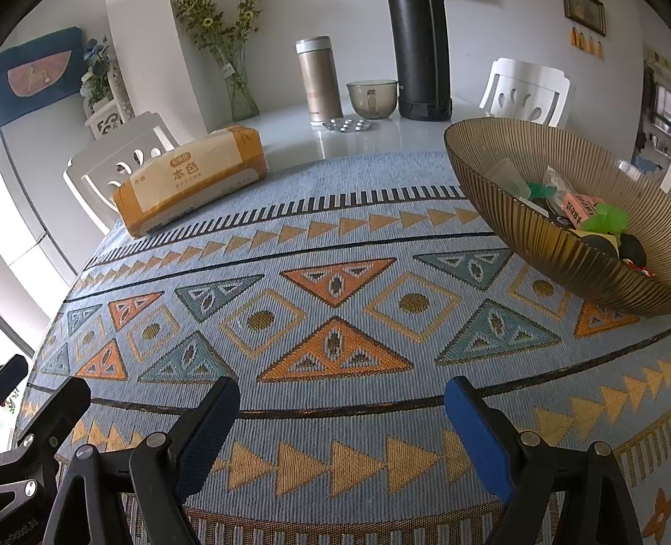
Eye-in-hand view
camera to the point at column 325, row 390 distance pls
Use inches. The depth is 5.5in.
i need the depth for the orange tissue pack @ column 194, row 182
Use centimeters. Roughly 29.8cm from the viewpoint.
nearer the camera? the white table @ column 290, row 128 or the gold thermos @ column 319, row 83 Should be the gold thermos.
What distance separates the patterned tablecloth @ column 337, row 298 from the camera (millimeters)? I'd say 184mm.
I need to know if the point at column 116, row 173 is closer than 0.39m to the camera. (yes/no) No
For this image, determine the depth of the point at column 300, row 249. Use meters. Looks like 0.227m.
